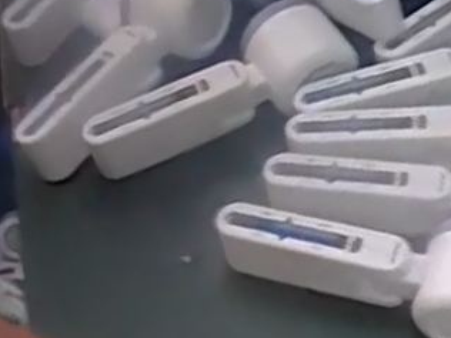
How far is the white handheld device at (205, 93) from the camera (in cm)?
52.5
